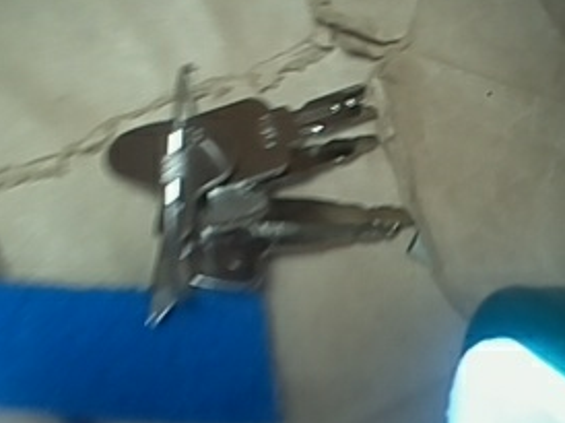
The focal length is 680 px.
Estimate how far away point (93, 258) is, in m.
0.168
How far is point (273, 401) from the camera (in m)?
0.147
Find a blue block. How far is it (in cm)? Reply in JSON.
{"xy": [42, 349], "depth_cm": 14.1}
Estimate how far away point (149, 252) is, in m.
0.169
